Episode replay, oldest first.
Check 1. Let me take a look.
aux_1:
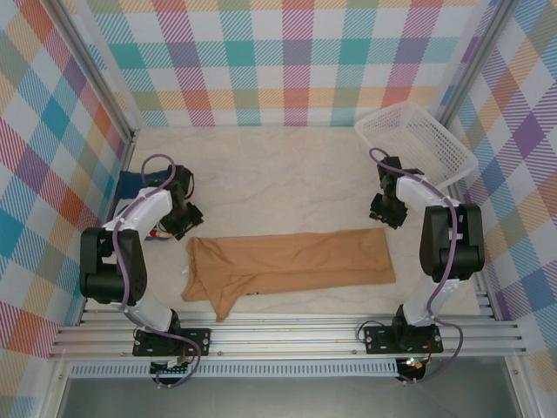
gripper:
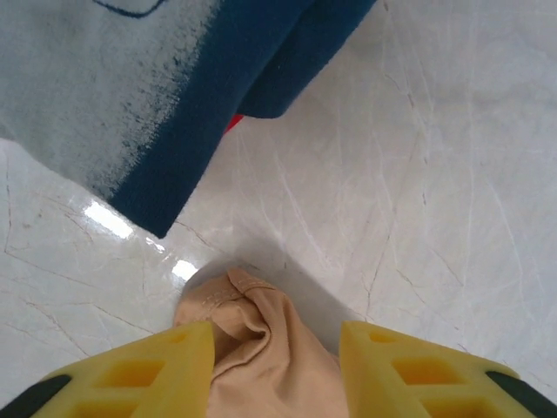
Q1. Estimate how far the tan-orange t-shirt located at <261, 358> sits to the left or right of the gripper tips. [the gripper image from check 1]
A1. I'd say 0.2 inches to the left.

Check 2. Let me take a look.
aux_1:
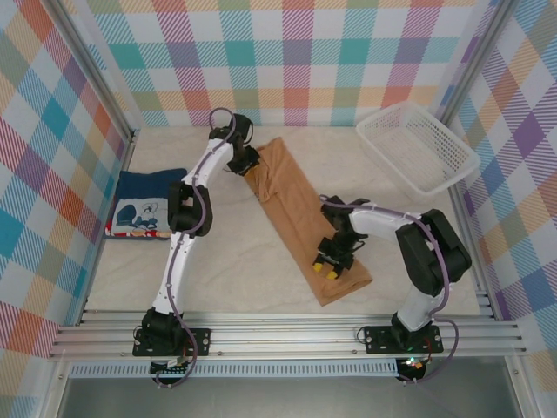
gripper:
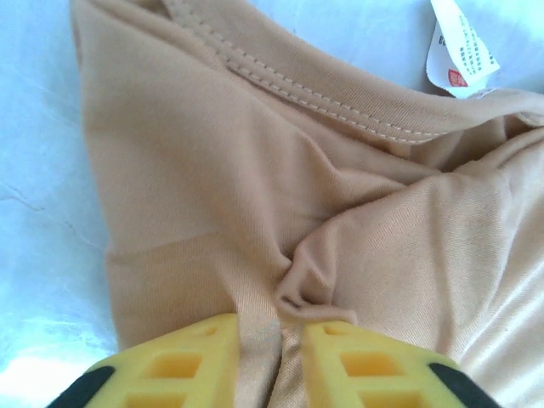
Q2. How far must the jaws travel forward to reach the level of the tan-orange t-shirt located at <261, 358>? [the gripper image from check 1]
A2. About 1.1 inches along the axis.

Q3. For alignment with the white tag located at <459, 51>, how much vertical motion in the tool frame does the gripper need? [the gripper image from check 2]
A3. A correction of 2.8 inches up.

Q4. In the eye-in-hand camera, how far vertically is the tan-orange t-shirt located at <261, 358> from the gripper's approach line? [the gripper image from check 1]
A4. It's 1.5 inches down.

